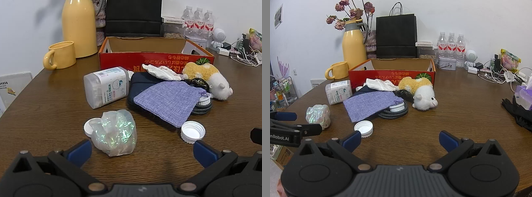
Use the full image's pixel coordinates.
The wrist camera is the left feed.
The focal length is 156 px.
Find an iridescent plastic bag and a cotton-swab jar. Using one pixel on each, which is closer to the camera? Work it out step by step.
Iridescent plastic bag: pixel (114, 133), depth: about 18.9 cm
Cotton-swab jar: pixel (106, 87), depth: about 28.6 cm
Compare the depths: 18.9 < 28.6
Answer: iridescent plastic bag
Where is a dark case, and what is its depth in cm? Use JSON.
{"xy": [137, 87], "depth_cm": 32.4}
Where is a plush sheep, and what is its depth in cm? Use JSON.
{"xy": [210, 78], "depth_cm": 36.1}
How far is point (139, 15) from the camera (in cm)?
63.1
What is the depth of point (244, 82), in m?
0.461
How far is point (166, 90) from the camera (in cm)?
32.3
